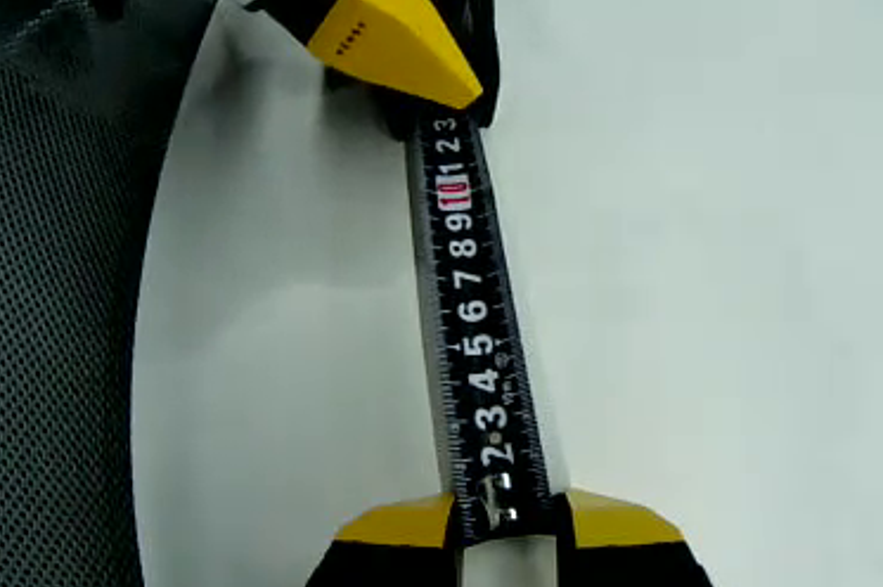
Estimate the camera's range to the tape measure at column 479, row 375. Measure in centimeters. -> 12.8 centimeters
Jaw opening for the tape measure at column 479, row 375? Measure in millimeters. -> 26 millimeters
